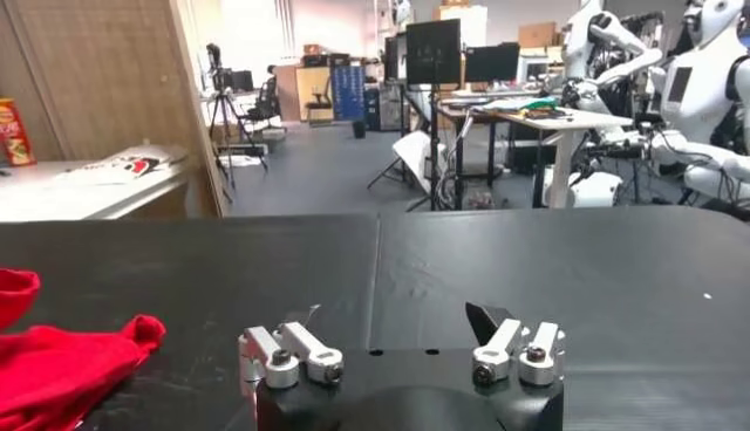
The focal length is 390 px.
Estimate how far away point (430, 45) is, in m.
2.090
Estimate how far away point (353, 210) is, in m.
3.097
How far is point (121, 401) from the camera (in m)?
0.311
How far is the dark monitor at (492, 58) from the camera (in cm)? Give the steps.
True size ≈ 30.0 cm
Opposite edges: (492, 47), (492, 80)
Size in pixels = 80 - 47 = 33 px
Distance from the camera = focal length * true size / size in pixels = 390 * 30.0 / 33 = 354.5 cm
